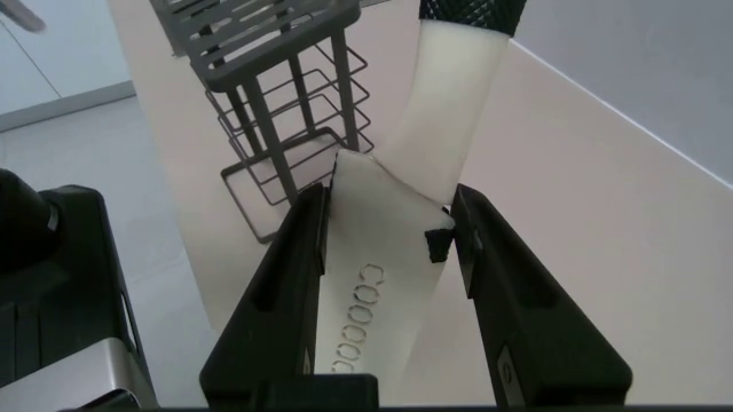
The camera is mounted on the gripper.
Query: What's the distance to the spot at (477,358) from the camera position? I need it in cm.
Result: around 29.3 centimeters
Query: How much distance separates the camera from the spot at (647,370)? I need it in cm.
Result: around 27.7 centimeters
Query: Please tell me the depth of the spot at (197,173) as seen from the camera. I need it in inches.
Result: around 16.8 inches
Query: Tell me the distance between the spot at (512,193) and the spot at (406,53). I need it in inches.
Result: around 10.0 inches
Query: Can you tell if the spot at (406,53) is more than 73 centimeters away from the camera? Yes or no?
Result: no
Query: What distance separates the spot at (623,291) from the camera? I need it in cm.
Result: around 30.9 centimeters
